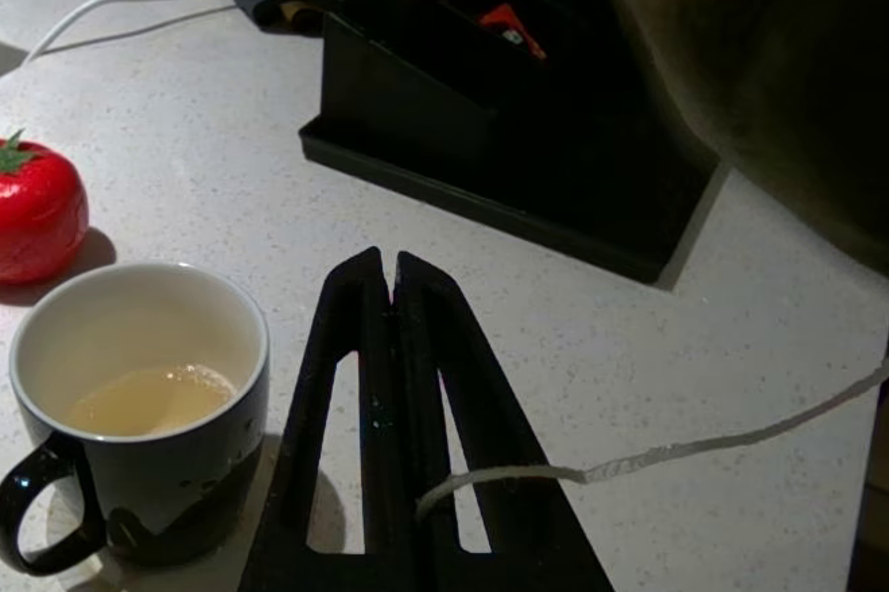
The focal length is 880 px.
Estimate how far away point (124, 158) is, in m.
0.568
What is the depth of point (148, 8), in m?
0.725
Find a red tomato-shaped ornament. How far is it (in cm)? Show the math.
Pixel: (10, 191)
Edges: (1, 140), (22, 282)
Size in pixels = √((22 − 1)² + (282 − 140)²) = 144 px
Physical size ≈ 7.5 cm
Depth = focal length × physical size ÷ size in pixels = 880 × 7.5 ÷ 144 = 45.8 cm
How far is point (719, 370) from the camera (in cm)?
44.6
